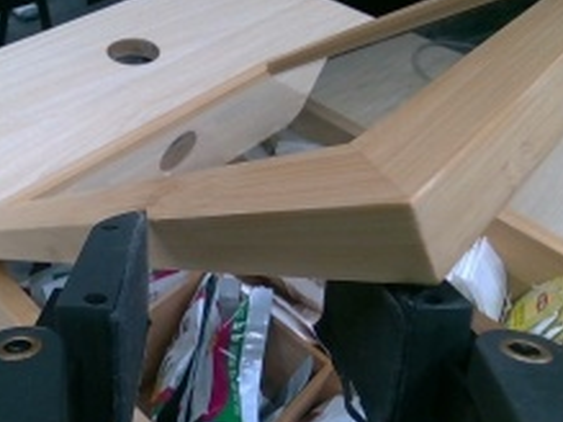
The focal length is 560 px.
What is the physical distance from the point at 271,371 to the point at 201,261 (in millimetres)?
145

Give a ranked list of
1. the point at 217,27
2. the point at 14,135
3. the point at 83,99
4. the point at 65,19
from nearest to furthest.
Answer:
1. the point at 14,135
2. the point at 83,99
3. the point at 217,27
4. the point at 65,19

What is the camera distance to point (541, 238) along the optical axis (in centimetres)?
30.4

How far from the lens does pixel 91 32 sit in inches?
20.78

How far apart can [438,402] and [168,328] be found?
179 millimetres

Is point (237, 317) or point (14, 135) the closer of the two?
point (237, 317)

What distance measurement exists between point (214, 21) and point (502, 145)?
52.7 centimetres

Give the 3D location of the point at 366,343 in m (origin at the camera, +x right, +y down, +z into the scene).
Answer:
(0.013, 0.021, 0.090)

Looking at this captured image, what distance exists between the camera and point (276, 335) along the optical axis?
23.6 centimetres

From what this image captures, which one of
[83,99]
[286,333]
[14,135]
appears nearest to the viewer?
[286,333]

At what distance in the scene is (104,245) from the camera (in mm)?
90

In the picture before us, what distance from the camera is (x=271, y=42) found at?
0.560 m

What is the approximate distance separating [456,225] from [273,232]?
27mm

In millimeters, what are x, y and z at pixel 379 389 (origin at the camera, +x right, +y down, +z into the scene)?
(14, 26, 84)

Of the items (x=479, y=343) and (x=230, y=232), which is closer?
(x=479, y=343)

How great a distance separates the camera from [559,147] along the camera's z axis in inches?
19.85

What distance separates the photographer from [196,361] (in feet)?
0.703

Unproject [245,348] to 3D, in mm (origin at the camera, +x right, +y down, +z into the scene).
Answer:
(-16, 57, 230)

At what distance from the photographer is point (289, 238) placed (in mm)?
90

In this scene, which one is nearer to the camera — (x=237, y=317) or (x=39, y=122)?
(x=237, y=317)

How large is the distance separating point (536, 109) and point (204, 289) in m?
0.163

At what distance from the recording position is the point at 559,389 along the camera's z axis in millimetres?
66
